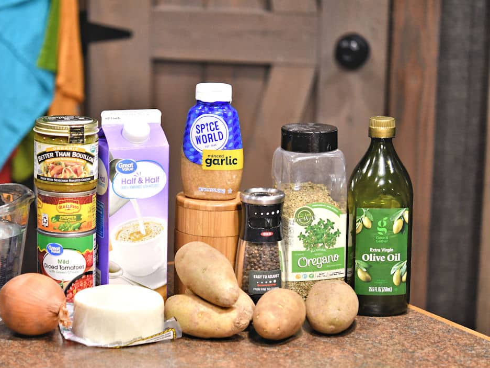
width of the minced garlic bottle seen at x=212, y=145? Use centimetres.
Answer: 8
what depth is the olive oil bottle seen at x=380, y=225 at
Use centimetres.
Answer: 150
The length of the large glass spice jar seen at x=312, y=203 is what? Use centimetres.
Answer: 23
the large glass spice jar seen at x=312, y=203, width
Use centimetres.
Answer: 8
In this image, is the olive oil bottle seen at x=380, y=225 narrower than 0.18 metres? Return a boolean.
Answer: True
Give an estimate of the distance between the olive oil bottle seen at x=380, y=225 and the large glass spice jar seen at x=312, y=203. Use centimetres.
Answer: 9
